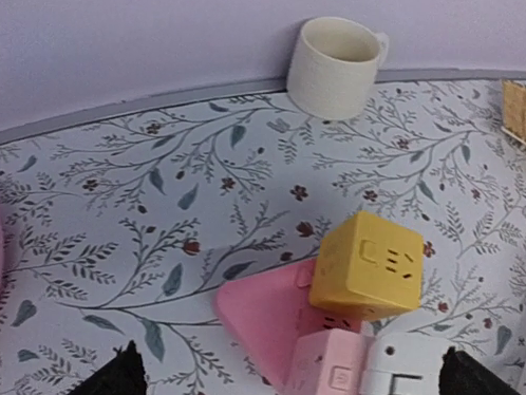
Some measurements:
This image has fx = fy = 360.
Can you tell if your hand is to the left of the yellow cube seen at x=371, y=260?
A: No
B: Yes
B
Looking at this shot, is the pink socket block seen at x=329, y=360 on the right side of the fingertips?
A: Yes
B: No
A
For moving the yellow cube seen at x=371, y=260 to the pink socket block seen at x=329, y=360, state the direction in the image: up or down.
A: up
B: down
B
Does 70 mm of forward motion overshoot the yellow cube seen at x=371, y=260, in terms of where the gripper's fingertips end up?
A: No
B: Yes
A
